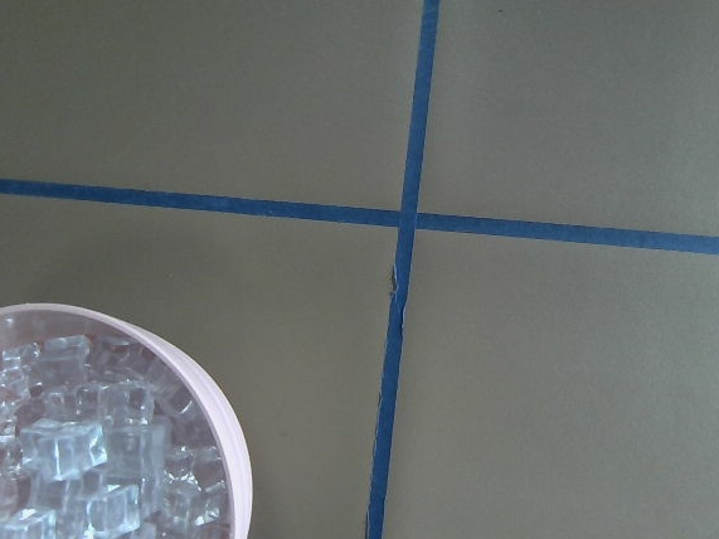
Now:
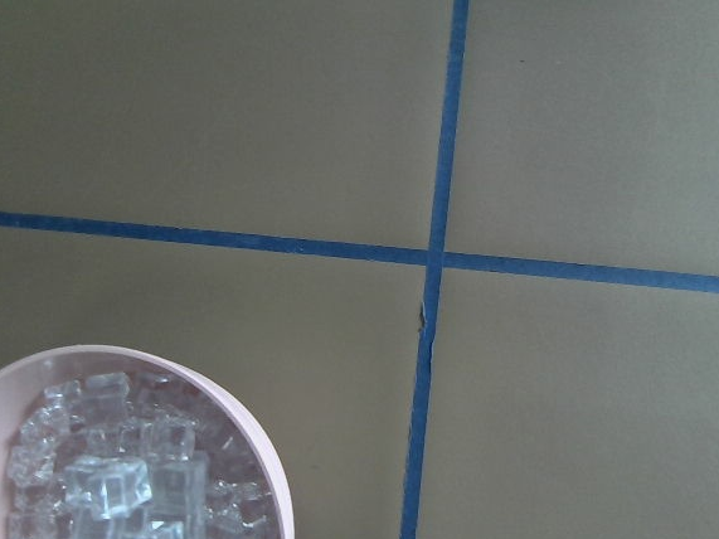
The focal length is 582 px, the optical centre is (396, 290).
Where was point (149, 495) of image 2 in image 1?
[104, 458]
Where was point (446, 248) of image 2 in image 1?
[419, 209]
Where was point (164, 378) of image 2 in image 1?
[125, 341]
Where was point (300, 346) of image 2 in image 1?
[268, 311]
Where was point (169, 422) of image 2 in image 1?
[128, 385]
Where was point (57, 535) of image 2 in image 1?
[17, 499]
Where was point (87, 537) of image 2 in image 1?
[46, 500]
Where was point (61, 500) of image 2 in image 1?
[19, 464]
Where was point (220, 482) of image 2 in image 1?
[182, 448]
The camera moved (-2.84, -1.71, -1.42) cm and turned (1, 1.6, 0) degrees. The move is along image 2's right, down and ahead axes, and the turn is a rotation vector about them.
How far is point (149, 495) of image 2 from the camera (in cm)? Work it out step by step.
Same point in image 1: (104, 458)
Lens distortion: small
With the camera's turn undone = (104, 458) rotated by (-1, -1.6, 0) degrees = (82, 472)
Disparity in x = 82 - 149 = -67 px
Pixels from centre = 82 - 396 = -314 px
Depth = (focal length · move right - pixels from centre · move ahead) / disparity = (582 · (-2.84) - (-314) · (-1.42)) / (-67) = (-1652.88 - 445.88) / (-67) = -2098.76 / (-67) = 31.3 cm
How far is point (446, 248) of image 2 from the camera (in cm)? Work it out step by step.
Same point in image 1: (419, 209)
Lens distortion: small
With the camera's turn undone = (419, 209) rotated by (-1, -1.6, 0) degrees = (403, 219)
Disparity in x = 403 - 446 = -43 px
Pixels from centre = 403 - 396 = 7 px
Depth = (focal length · move right - pixels from centre · move ahead) / disparity = (582 · (-2.84) - 7 · (-1.42)) / (-43) = (-1652.88 - (-9.94)) / (-43) = -1642.94 / (-43) = 38.2 cm
